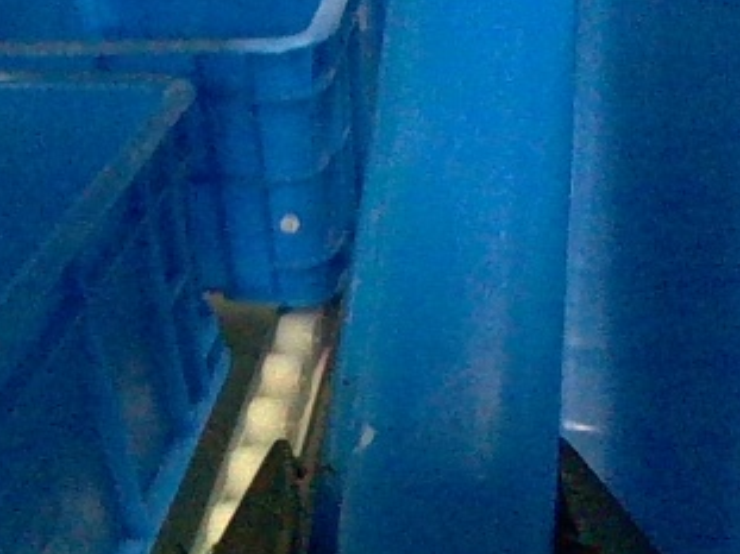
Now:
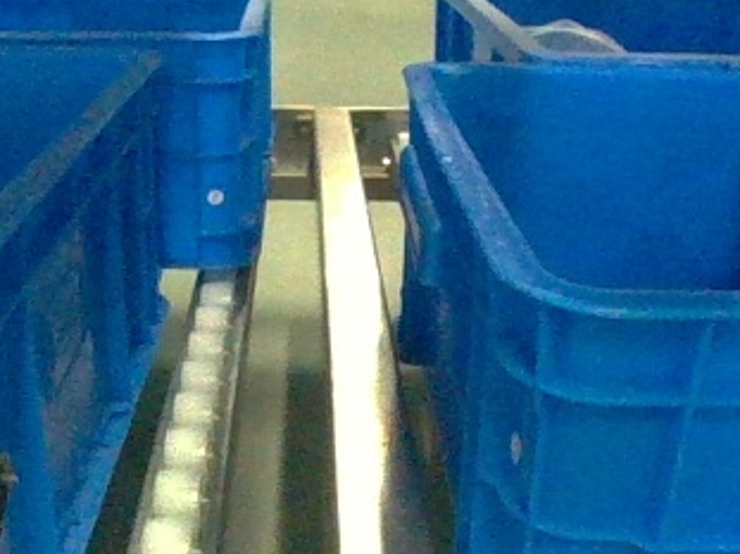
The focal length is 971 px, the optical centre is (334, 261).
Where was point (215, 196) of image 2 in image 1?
[289, 223]
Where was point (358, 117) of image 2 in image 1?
hidden
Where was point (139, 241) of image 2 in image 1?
[167, 321]
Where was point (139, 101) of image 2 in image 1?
[149, 180]
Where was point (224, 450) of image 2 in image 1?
out of view
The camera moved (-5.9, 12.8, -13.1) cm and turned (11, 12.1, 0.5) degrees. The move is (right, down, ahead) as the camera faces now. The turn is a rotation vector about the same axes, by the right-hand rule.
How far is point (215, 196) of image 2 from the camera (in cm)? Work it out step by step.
In image 1: (289, 223)
Lens distortion: small
With the camera's turn undone = (289, 223) rotated by (-11, -12.1, -0.5) degrees = (76, 415)
Shift in y = 415 - 196 = 219 px
Pixels from centre = 415 - 261 = 154 px
Depth = (focal length * move down - pixels from centre * move ahead) / shift = (971 * 12.8 - 154 * (-13.1)) / 219 = (12428.8 - (-2017.4)) / 219 = 14446.2 / 219 = 66.0 cm
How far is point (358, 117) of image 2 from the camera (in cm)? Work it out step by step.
In image 1: hidden, so can't triangulate
Depth by eye: about 107.3 cm
